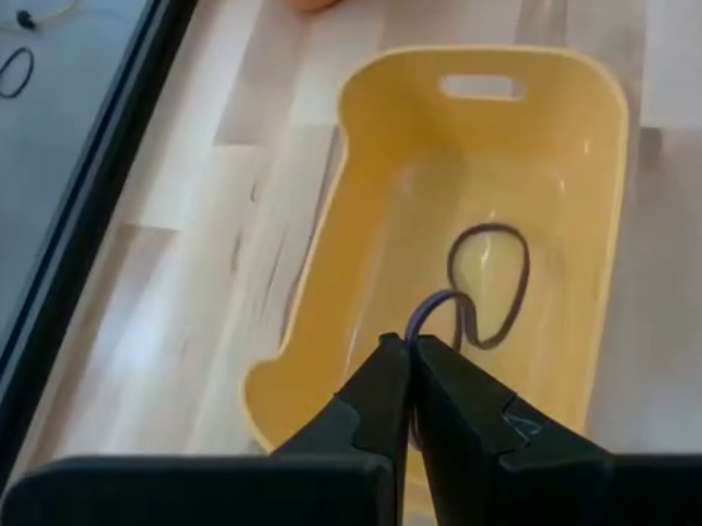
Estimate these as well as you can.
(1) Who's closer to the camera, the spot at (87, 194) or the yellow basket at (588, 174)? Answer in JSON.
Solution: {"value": "yellow basket at (588, 174)"}
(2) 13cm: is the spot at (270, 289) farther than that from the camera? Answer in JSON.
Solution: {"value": true}
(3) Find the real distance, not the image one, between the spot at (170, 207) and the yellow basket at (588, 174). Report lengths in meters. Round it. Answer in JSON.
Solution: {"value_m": 0.21}
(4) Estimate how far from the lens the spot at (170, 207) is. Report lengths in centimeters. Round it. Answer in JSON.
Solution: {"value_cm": 28}
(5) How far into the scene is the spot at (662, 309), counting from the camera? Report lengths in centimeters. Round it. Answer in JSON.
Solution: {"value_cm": 18}
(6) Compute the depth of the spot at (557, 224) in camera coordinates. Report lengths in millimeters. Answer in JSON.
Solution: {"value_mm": 201}
